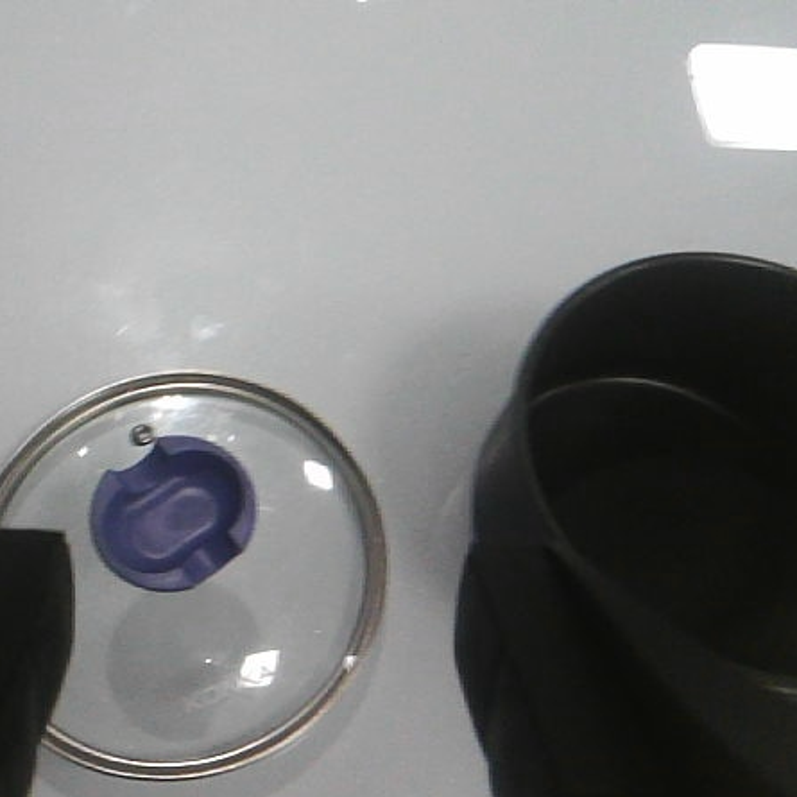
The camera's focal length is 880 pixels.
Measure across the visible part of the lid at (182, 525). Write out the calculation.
Physical size ~ 17.1 cm
Opposite edges: (140, 379), (249, 759)
Apparent size = sqrt((249 - 140)**2 + (759 - 379)**2) = 395 px
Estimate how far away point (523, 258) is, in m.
0.458
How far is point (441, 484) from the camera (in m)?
0.393
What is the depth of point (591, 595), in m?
0.094
